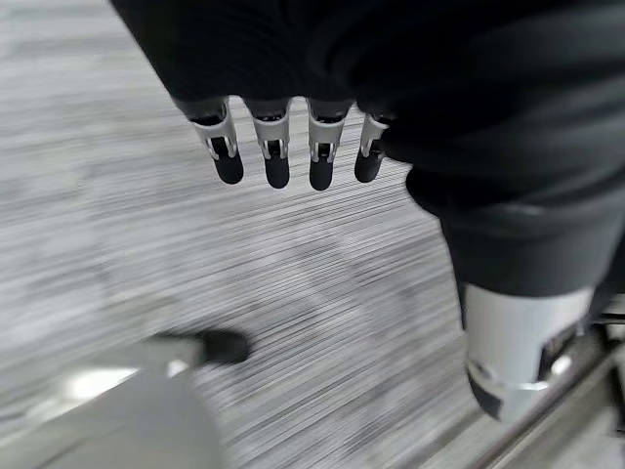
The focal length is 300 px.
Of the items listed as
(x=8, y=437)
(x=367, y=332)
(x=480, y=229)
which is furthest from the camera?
(x=367, y=332)

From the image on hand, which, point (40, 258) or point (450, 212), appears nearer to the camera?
point (450, 212)

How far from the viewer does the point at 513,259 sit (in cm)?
6.9

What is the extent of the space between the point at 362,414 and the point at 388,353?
14.7cm

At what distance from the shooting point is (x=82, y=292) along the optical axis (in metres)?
0.526

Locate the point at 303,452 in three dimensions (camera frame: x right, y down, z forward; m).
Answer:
(-0.032, 0.410, 0.632)

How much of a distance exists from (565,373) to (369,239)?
806 mm

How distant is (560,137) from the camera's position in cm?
4.8

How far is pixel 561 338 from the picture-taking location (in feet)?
0.292

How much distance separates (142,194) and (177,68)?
0.595m

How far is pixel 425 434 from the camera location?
2.456 feet

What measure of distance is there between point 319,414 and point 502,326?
0.652m

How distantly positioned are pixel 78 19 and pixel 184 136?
27.8 centimetres

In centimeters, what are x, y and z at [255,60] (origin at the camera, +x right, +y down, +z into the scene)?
(-1.3, -4.0, 6.5)

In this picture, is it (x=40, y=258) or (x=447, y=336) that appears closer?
(x=40, y=258)

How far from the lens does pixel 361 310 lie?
0.719 metres

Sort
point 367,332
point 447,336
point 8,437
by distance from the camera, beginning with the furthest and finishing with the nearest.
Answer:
point 447,336
point 367,332
point 8,437

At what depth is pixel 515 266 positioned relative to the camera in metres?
0.071

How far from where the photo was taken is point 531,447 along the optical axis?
878 millimetres

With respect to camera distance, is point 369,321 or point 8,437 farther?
point 369,321

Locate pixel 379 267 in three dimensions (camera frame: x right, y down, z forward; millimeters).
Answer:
(149, 36, 750)

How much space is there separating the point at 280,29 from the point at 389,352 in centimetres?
75.4

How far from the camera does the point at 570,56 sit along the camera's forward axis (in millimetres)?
41
